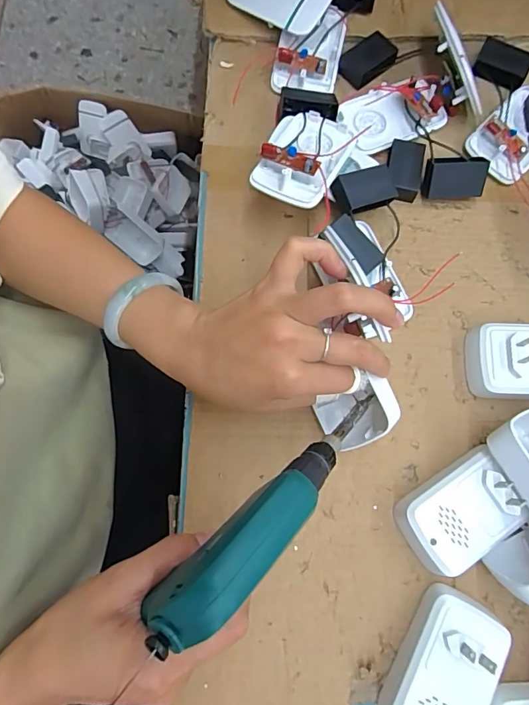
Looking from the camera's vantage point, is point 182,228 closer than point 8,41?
Yes

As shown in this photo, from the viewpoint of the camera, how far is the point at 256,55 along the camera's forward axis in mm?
426

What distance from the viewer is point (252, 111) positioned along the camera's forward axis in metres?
0.410

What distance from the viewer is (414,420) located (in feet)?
1.106

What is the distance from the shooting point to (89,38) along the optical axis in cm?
140.8

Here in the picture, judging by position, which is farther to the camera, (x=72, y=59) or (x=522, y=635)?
(x=72, y=59)

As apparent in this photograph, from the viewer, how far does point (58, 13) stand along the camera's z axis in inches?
55.56

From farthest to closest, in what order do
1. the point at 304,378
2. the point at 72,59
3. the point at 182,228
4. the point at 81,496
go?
the point at 72,59, the point at 182,228, the point at 81,496, the point at 304,378

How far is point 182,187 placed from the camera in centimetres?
82.3

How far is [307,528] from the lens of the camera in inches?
12.43

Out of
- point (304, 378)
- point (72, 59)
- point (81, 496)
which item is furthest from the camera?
point (72, 59)

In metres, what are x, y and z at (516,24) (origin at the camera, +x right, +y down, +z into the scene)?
(0.246, -0.318, 0.434)

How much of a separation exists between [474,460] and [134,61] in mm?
1532

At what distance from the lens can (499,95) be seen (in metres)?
0.420

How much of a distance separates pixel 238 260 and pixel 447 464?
0.757ft

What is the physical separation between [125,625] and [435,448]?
237 millimetres

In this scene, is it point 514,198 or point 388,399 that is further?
point 514,198

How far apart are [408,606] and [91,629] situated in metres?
0.206

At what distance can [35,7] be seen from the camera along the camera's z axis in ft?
4.625

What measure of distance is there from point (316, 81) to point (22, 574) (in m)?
0.452

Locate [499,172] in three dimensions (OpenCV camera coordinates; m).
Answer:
(0.209, -0.159, 0.391)

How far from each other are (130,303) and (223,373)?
85 mm

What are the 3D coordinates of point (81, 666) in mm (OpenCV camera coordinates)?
(-93, 160, 225)
